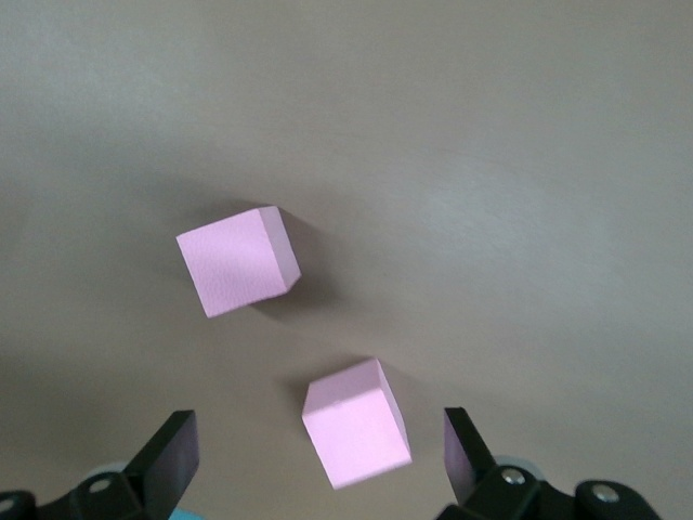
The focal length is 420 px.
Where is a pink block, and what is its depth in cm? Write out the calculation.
Position in the image: (239, 257)
Edge pixels: (226, 219), (254, 301)
Size in the image = √((254 − 226)² + (301 − 219)²) = 87 px
Real size ≈ 5.6 cm
Distance from the camera = focal length × real size / size in the image = 420 × 5.6 / 87 = 27.0 cm
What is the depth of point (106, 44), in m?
0.313
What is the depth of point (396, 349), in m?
0.343
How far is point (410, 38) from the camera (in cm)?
30.5
